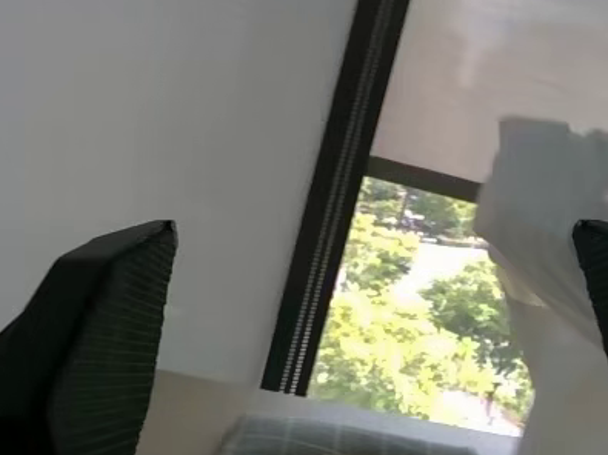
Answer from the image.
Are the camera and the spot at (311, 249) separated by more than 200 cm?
No.
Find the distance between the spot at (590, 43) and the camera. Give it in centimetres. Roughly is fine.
78 cm.
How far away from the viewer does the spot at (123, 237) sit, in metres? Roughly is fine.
0.09 m.
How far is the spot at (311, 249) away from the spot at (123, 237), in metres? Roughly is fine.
0.76 m.
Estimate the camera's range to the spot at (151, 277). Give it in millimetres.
95 mm.
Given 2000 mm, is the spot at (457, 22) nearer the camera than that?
Yes.
